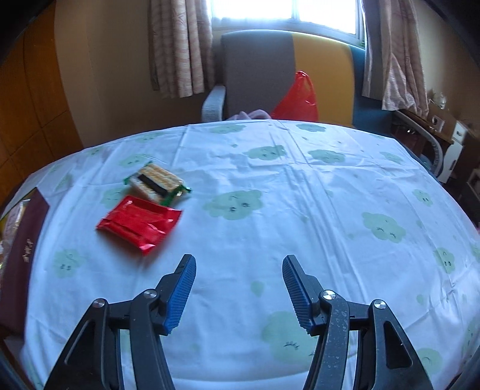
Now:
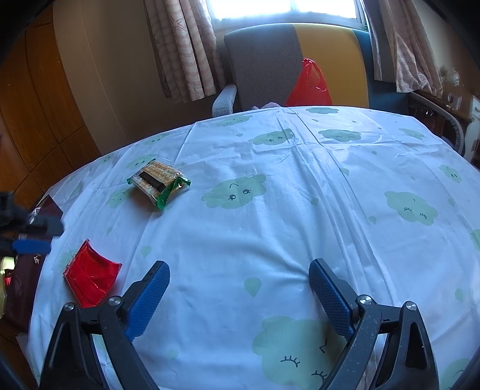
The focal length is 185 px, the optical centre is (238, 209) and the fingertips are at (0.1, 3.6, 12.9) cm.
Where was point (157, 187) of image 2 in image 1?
[161, 194]
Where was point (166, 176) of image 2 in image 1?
[168, 183]
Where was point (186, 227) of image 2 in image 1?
[193, 234]
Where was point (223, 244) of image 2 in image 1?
[229, 252]
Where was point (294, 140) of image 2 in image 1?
[285, 158]
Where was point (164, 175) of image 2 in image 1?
[166, 182]
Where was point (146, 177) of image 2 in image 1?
[147, 180]
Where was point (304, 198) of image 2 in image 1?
[295, 215]
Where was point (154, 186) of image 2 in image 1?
[158, 192]
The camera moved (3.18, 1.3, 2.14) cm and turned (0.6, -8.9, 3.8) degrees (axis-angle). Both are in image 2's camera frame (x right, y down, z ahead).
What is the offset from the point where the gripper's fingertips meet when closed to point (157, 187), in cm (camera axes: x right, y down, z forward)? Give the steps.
Match in image 1: (161, 194)
Lens distortion: small
Corrected for the turn = (161, 194) rotated by (-0.6, 8.9, -3.8) degrees = (192, 201)
Disparity in x = 192 − 157 = 35 px
Pixels from centre = 192 − 238 = -46 px
Depth = (focal length × move right − pixels from centre × move ahead) ÷ disparity = (185 × 3.18 − (-46) × 2.14) ÷ 35 = (588.3 − (-98.44)) ÷ 35 = 686.74 ÷ 35 = 19.6 cm
Right of the camera ≈ -9.3 cm
Down from the camera ≈ -2.5 cm
From the fingertips = (right, down, depth) − fingertips = (-9.3, -2.5, 19.6) − (0.1, 3.6, 12.9) = (-9.4, -6.1, 6.7) cm
Between the fingers? no
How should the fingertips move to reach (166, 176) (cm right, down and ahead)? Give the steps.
Match in image 1: (168, 183)
Lens distortion: small
Corrected for the turn = (168, 183) rotated by (-0.6, 8.9, -3.8) degrees = (198, 190)
Disparity in x = 198 − 166 = 32 px
Pixels from centre = 198 − 238 = -40 px
Depth = (focal length × move right − pixels from centre × move ahead) ÷ disparity = (185 × 3.18 − (-40) × 2.14) ÷ 32 = (588.3 − (-85.6)) ÷ 32 = 673.9 ÷ 32 = 21.1 cm
Right of the camera ≈ -8.8 cm
Down from the camera ≈ -4.0 cm
From the fingertips = (right, down, depth) − fingertips = (-8.8, -4.0, 21.1) − (0.1, 3.6, 12.9) = (-8.9, -7.6, 8.2) cm
Between the fingers? no
